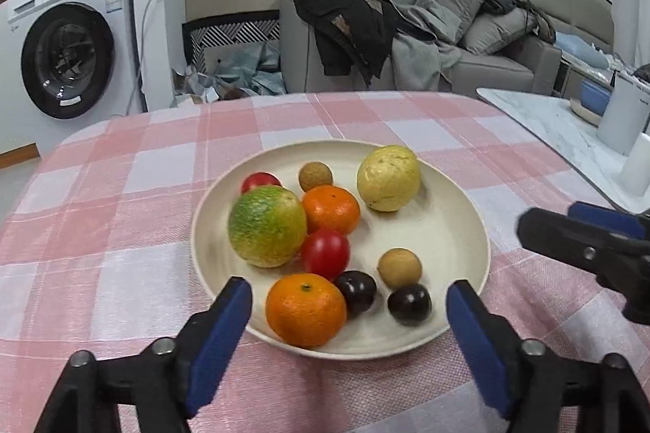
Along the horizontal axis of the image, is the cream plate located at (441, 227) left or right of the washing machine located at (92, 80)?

right

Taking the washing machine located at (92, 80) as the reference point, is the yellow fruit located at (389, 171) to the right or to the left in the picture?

right

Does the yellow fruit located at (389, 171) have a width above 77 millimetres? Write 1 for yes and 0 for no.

0

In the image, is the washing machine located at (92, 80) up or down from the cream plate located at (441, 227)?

up

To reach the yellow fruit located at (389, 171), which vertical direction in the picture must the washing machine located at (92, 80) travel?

down

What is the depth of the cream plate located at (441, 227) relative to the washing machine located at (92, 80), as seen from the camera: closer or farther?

closer

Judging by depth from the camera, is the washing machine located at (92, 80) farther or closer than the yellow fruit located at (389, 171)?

farther

